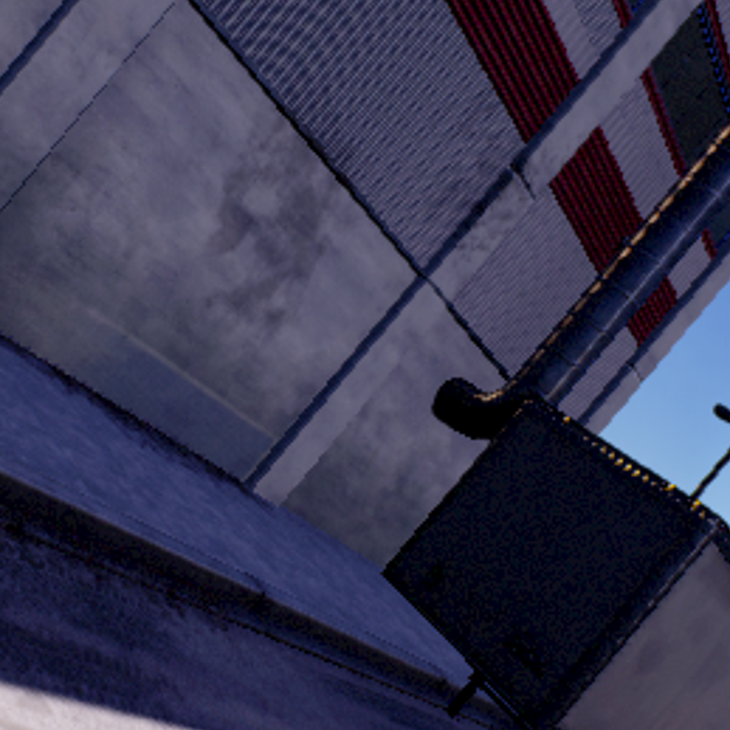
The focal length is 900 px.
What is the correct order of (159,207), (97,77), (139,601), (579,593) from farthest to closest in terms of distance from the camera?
1. (159,207)
2. (97,77)
3. (579,593)
4. (139,601)

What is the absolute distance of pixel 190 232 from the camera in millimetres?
12831

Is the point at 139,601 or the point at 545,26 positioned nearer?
the point at 139,601

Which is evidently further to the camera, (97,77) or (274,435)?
(274,435)

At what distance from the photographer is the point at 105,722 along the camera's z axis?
5.51 m

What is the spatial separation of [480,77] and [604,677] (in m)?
9.59

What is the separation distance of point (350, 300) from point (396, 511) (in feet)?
19.4

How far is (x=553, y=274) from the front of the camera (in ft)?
62.5

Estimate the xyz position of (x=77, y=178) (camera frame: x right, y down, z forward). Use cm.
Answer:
(-375, -241, 1132)

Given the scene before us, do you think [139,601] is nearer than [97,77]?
Yes

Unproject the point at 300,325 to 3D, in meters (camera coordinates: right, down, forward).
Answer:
(-1.15, -0.67, 15.14)

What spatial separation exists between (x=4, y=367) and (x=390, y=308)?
778 centimetres

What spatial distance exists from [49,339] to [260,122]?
4284 millimetres

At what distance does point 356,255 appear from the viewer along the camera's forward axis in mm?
15188

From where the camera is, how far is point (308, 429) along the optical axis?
16218 mm

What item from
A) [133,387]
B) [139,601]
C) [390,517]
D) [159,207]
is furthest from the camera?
[390,517]

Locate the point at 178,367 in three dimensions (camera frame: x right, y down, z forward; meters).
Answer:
(-2.96, 0.04, 13.90)

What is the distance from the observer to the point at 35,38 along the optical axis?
10.1 metres

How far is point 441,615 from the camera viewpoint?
10503 mm

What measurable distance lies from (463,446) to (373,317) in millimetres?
5072

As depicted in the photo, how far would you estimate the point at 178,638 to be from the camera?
7.75 metres

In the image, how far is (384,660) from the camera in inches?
494

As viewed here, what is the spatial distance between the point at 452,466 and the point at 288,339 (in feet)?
21.3
